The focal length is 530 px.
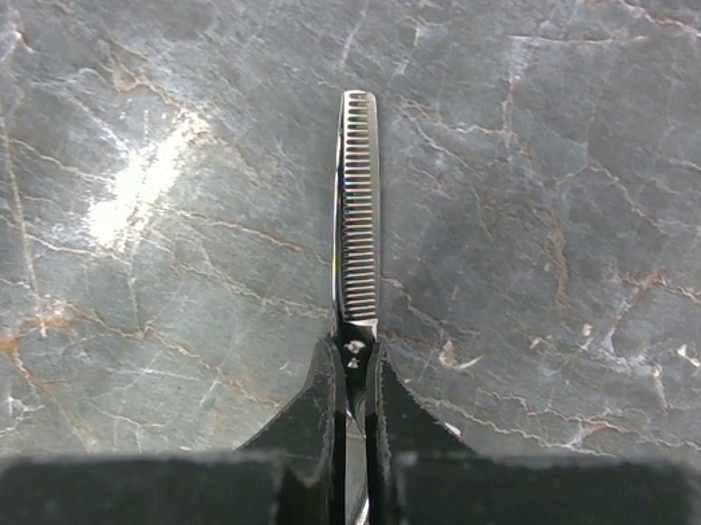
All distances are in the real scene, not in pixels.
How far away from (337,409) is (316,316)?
5.5 cm

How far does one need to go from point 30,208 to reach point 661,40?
176mm

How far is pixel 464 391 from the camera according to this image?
15.6cm

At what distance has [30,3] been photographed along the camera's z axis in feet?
0.446

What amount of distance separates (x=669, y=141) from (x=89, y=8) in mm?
158

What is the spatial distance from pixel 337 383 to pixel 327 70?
8.1 cm

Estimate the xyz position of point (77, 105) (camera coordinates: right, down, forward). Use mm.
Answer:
(-72, -41, 140)

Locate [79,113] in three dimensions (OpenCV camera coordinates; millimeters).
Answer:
(-71, -39, 141)

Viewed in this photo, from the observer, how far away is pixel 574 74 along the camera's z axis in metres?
0.140

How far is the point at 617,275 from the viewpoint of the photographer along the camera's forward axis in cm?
15.0

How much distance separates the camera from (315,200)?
0.145 m

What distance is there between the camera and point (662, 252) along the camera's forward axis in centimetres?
14.9

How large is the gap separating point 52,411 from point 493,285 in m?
0.135

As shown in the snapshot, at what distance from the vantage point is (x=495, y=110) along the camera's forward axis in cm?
14.2

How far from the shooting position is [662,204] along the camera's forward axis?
14.6 centimetres

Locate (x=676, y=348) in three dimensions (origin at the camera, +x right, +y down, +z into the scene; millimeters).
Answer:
(99, 26, 154)

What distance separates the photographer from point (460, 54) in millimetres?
139

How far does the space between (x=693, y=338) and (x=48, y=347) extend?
19.1 centimetres
